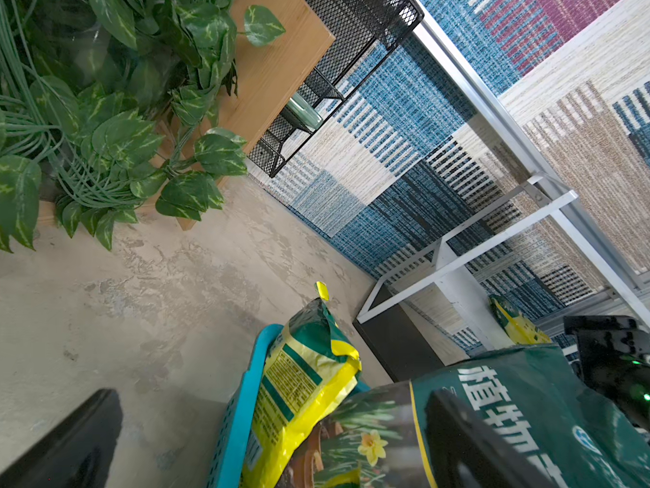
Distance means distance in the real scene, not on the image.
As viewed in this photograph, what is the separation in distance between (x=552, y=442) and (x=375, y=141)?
1.632 ft

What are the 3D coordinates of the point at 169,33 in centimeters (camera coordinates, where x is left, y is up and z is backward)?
(9.9, 12.6, -18.6)

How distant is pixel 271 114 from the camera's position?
0.336 m

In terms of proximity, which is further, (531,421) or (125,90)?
(531,421)

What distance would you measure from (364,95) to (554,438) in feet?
1.669

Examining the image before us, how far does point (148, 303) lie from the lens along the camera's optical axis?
13.45 inches

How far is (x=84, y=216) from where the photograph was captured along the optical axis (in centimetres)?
24.7

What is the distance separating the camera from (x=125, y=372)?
0.944ft

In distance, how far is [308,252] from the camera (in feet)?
2.164

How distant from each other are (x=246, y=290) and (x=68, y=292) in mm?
230

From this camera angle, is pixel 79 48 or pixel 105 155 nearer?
pixel 79 48

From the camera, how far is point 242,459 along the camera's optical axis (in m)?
0.226

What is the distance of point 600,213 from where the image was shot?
753 millimetres

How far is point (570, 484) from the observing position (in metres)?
0.241

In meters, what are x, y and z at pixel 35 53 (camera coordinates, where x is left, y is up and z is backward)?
(0.169, 0.104, -0.159)

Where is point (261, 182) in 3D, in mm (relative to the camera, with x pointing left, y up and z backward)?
(142, 126, -679)

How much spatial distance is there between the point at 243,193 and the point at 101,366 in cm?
38.8

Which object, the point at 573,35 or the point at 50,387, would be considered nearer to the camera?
the point at 50,387

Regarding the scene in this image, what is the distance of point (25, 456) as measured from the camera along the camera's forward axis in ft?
0.206

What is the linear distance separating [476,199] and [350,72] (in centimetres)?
36.3

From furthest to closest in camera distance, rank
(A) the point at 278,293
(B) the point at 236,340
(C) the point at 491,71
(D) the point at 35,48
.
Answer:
1. (C) the point at 491,71
2. (A) the point at 278,293
3. (B) the point at 236,340
4. (D) the point at 35,48

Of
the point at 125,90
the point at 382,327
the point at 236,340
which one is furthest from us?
the point at 382,327

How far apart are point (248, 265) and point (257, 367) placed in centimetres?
24.4
